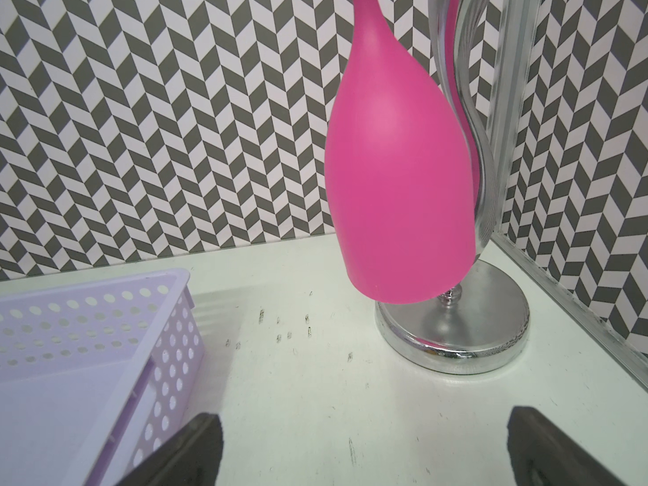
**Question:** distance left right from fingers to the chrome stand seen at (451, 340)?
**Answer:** Right by 9.0 centimeters.

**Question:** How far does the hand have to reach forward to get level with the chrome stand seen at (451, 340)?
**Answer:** 13.6 centimeters.

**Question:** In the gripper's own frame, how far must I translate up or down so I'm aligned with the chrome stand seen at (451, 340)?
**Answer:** Down by 9.2 centimeters.

